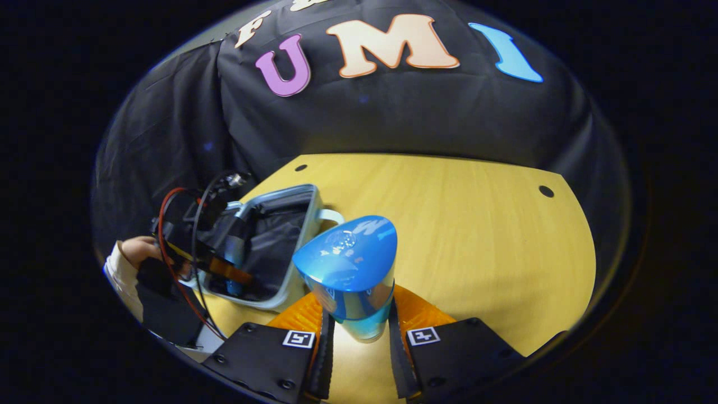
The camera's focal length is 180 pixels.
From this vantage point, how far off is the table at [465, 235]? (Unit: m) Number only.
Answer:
0.303
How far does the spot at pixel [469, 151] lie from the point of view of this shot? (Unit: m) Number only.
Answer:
0.482
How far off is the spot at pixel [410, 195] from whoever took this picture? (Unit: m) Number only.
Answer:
0.433
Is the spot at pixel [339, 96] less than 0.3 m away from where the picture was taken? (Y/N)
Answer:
N
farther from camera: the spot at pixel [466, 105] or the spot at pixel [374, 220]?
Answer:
spot at pixel [466, 105]
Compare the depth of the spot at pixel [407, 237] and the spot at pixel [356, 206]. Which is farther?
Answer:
spot at pixel [356, 206]
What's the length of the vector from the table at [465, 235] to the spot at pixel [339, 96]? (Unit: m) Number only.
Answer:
0.603
